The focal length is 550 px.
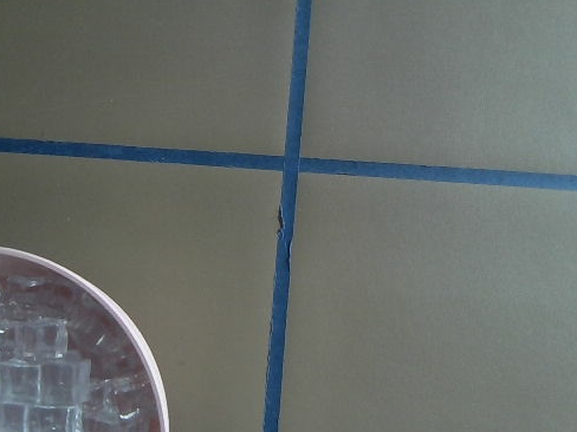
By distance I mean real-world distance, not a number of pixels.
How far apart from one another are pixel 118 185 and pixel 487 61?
0.26m

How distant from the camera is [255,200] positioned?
14.59 inches

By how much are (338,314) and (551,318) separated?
5.47 inches

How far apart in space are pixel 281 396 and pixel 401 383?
0.260ft

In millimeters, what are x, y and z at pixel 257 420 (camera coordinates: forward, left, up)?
(359, 21, -136)

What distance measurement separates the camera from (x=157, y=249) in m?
0.37

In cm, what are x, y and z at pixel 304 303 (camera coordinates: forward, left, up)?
(36.6, -1.1, -5.9)

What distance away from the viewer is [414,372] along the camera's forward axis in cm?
36.4

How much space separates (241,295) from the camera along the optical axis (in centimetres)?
36.6

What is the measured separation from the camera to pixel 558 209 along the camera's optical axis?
373 mm

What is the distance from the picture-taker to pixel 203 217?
1.211 ft

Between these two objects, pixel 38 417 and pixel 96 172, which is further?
pixel 96 172

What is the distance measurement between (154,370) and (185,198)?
0.13 m

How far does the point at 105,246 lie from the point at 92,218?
2.1 cm

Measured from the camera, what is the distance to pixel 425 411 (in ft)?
1.19

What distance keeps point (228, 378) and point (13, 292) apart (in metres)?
0.15

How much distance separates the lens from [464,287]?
0.37 metres

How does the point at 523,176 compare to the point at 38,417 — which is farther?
the point at 523,176

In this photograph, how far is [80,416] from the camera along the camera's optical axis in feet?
0.99

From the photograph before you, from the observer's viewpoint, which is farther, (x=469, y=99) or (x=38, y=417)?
(x=469, y=99)

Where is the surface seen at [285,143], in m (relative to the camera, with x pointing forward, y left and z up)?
(0.374, 0.002, 0.049)
